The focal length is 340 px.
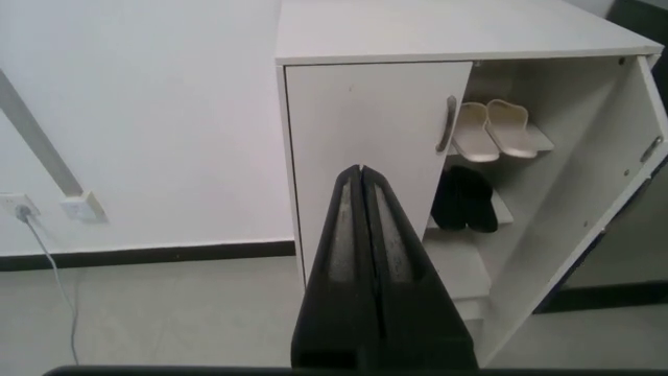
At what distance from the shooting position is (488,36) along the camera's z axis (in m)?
0.445

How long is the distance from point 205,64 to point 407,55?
0.431 metres

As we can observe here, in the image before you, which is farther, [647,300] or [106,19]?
[647,300]

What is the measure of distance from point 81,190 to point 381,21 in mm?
814

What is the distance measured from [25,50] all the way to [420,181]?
741 millimetres

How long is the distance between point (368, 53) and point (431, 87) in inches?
3.85

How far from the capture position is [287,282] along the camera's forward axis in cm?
101.1

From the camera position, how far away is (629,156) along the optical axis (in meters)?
0.496

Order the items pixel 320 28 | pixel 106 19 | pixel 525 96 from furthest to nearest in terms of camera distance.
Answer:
1. pixel 525 96
2. pixel 106 19
3. pixel 320 28

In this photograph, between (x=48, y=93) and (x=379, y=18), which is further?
(x=48, y=93)

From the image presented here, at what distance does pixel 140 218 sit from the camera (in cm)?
92.2

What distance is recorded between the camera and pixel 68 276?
1.012 m

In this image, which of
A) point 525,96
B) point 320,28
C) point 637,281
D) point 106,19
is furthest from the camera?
point 637,281

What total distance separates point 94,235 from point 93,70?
0.517 m

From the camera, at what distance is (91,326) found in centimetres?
91.9

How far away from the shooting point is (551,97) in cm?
61.7

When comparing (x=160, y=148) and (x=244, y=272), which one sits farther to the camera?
(x=244, y=272)

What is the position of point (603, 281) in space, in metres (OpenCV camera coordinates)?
(0.725, 0.241, 0.901)

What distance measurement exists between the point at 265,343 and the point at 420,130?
0.705 metres

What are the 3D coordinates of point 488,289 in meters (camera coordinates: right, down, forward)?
(0.395, 0.249, 0.857)

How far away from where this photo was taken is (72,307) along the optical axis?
3.125 ft

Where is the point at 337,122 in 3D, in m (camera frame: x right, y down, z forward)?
(0.006, -0.092, 0.457)

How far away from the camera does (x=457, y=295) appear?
84.7 centimetres
